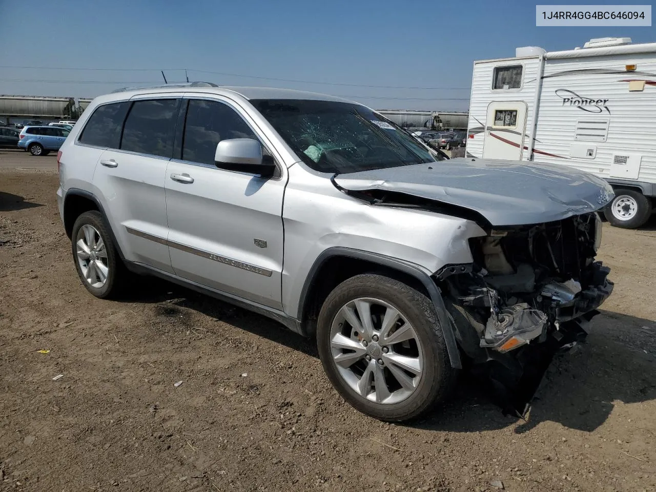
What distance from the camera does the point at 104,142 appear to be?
15.3ft

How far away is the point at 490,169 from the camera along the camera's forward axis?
3.39 metres

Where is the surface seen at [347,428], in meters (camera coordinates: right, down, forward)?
(0.11, 1.04, 2.97)

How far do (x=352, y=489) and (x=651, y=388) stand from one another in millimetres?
2246

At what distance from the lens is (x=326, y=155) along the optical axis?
345cm

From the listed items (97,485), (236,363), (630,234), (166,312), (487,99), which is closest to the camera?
(97,485)

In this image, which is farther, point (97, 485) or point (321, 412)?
point (321, 412)

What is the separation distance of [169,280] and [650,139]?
8.36m

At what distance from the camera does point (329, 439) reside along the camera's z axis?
287 centimetres

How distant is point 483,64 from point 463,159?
296 inches

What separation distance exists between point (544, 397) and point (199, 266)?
2504 millimetres

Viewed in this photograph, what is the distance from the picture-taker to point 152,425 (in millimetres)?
2957

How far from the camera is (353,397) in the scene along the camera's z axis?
307 centimetres

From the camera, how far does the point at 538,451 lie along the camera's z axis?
2.77 m

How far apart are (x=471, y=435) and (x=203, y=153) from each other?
2.60m

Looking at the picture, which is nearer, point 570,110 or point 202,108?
point 202,108

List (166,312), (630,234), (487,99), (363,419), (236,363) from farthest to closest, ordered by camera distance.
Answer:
(487,99) → (630,234) → (166,312) → (236,363) → (363,419)

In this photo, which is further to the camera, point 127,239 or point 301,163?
point 127,239

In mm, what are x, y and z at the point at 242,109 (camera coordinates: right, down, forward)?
(-591, -946, 3594)

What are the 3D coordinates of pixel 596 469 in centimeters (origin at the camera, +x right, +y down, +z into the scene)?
(136, 113, 262)

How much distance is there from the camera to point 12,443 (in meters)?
2.75

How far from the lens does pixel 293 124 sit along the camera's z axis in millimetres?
3598

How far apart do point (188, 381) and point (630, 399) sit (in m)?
2.86
